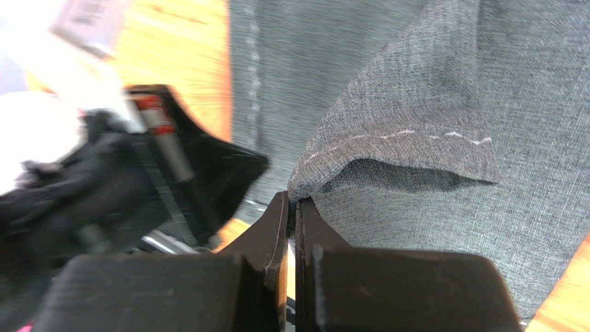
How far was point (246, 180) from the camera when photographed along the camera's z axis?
0.228 metres

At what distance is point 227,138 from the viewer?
283 millimetres

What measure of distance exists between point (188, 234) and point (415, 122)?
13.8 cm

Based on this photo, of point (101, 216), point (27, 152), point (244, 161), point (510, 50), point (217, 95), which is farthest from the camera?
point (27, 152)

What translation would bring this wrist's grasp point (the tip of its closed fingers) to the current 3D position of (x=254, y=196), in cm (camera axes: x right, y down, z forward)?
(-3.6, 1.4, 14.6)

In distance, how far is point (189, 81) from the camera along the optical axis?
0.277 metres

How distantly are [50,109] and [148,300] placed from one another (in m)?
0.411

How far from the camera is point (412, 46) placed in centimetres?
16.0

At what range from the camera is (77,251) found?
133 millimetres

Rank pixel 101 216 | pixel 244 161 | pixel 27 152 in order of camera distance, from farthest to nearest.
pixel 27 152 > pixel 244 161 > pixel 101 216

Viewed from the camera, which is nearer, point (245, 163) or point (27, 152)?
point (245, 163)

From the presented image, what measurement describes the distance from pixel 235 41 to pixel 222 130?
0.269 feet

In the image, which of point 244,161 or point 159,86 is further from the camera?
point 244,161

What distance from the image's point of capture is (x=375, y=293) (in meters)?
0.031

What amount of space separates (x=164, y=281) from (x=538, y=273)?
265 millimetres

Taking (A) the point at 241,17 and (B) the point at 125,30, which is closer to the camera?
(A) the point at 241,17

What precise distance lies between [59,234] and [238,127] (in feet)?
0.550

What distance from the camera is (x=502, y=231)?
0.203 meters

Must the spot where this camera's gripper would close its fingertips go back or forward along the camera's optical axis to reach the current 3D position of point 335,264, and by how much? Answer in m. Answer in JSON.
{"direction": "back", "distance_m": 0.116}

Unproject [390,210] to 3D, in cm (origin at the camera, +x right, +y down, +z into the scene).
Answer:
(7.5, 3.4, 22.3)

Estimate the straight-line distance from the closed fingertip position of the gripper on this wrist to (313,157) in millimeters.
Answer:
25

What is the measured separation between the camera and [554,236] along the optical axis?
19.5 centimetres

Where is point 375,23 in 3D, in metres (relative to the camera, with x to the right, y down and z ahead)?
(0.056, -0.093, 0.195)

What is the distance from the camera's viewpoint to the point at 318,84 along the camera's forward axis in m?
0.227

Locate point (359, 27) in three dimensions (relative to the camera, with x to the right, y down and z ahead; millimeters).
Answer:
(46, -93, 200)

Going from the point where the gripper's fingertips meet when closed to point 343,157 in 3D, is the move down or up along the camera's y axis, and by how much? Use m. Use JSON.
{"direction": "up", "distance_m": 0.021}

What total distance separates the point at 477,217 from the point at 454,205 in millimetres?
17
